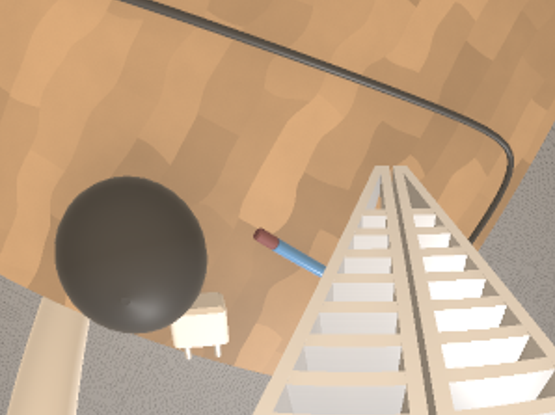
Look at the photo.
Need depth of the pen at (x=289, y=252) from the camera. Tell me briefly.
About 10.1 inches.

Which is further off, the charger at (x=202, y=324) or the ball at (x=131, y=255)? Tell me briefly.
The charger is more distant.

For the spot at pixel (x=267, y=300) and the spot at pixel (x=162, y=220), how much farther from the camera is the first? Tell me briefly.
Depth difference is 3.8 inches.

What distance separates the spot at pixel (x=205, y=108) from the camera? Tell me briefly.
Roughly 8.6 inches.

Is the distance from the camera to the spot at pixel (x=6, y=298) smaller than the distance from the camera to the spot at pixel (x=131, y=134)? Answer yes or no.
No.

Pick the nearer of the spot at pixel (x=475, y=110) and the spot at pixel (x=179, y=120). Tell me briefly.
The spot at pixel (x=179, y=120) is nearer.

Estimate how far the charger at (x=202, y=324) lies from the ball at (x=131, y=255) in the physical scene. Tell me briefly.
The distance is about 3.7 inches.

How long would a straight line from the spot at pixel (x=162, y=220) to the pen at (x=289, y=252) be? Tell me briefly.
About 3.8 inches, straight-line.

